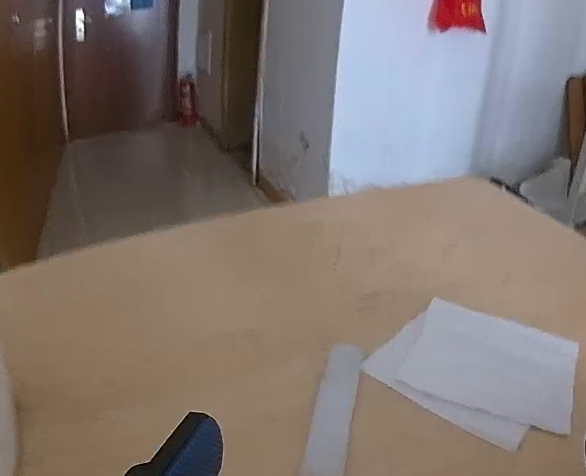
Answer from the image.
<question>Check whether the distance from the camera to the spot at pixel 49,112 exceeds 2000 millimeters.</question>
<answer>yes</answer>
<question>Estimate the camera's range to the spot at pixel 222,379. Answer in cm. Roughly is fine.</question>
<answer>about 28 centimeters</answer>
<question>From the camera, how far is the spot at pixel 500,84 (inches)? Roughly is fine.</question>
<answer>about 71 inches</answer>
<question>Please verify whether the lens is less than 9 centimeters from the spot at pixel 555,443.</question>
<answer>no</answer>
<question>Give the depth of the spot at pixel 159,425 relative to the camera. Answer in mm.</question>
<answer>about 244 millimeters</answer>
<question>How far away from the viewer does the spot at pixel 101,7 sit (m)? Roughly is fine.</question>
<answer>about 3.19 meters</answer>
